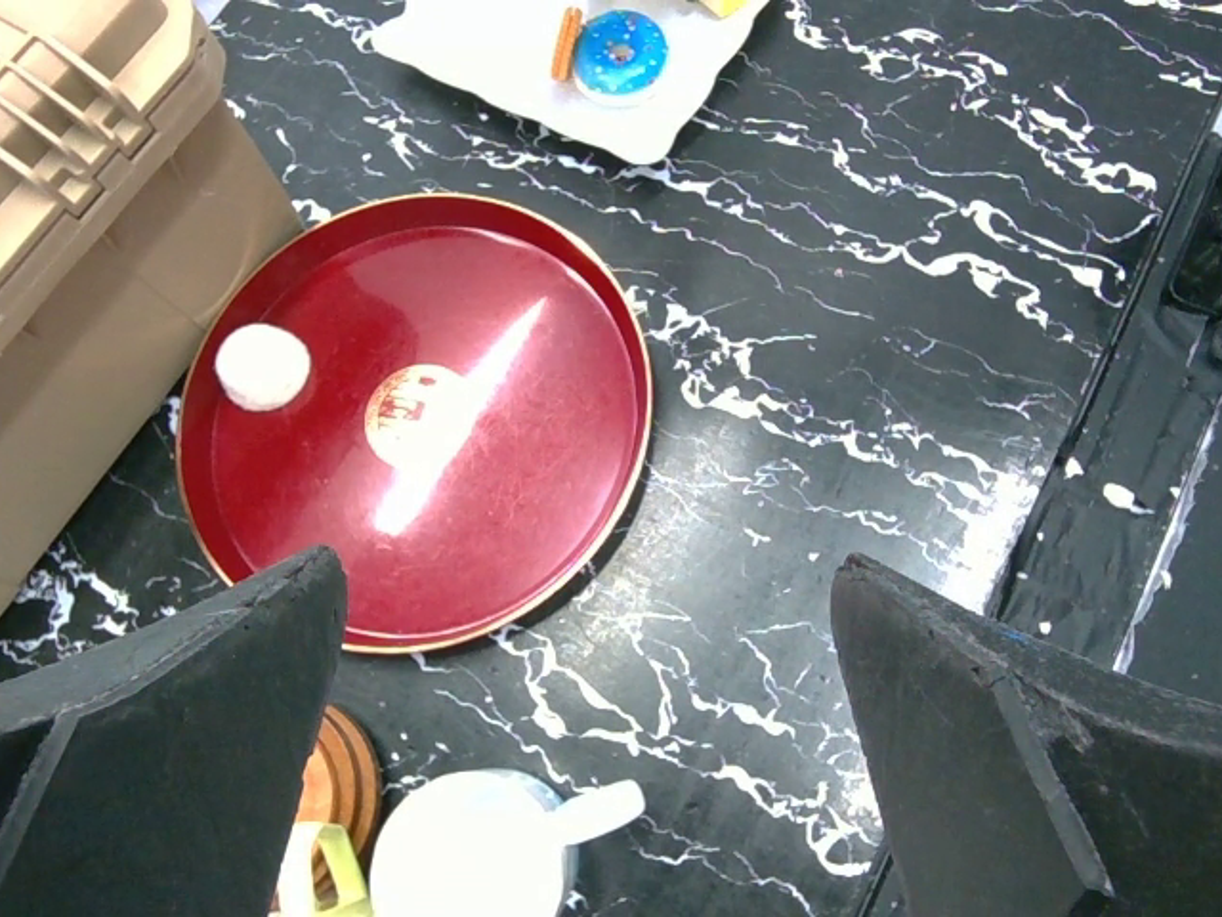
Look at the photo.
Tell me how wide the round white pastry at x=260, y=362 is. Measure in cm. No need to be exact. Format: JSON
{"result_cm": 6}

Estimate the true distance between the round white pastry at x=260, y=362 and the red plate at x=447, y=457. Measure in cm. No need to be exact. Format: JSON
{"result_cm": 14}

